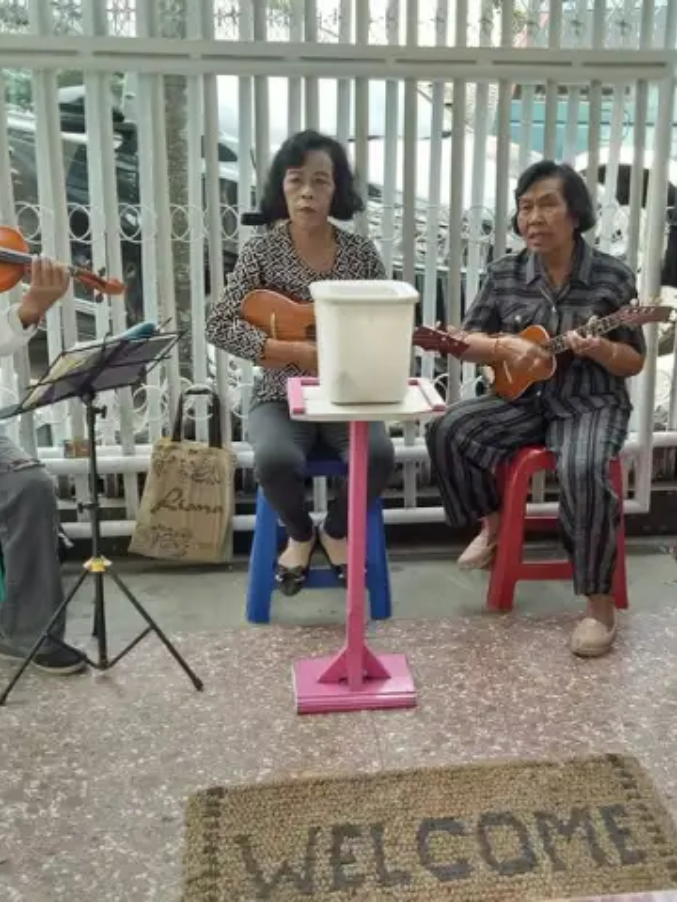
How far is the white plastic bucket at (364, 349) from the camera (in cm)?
226.8
